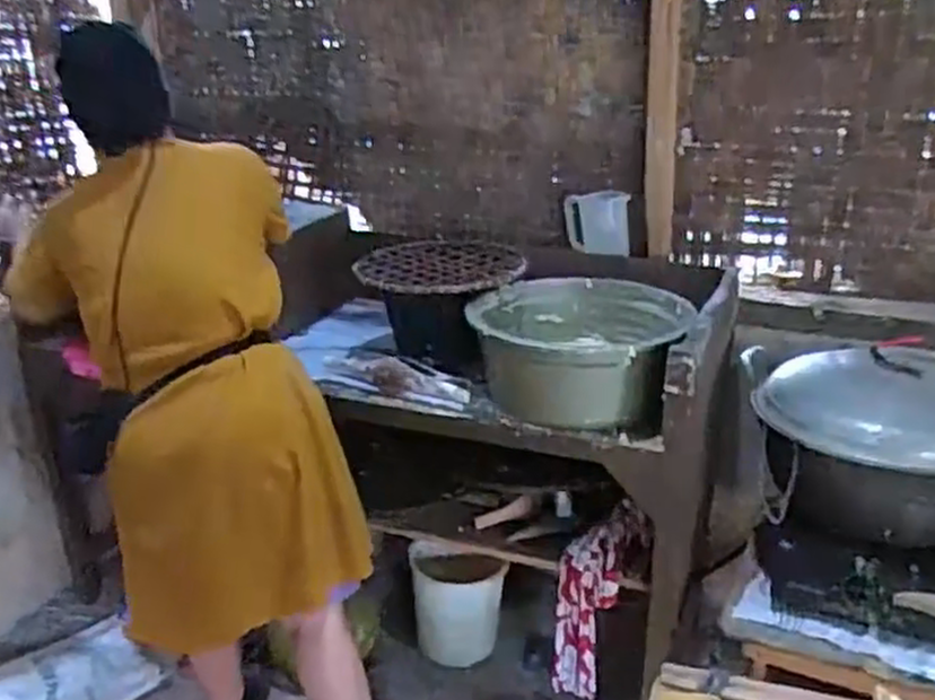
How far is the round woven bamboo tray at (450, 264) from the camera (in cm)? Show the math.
Opposite edges: (352, 267), (527, 267)
True size ≈ 35.8 cm
Size in the image = 527 − 352 = 175 px
Focal length ≈ 870 px
Distance = focal length × true size ÷ size in the image = 870 × 35.8 ÷ 175 = 178.0 cm
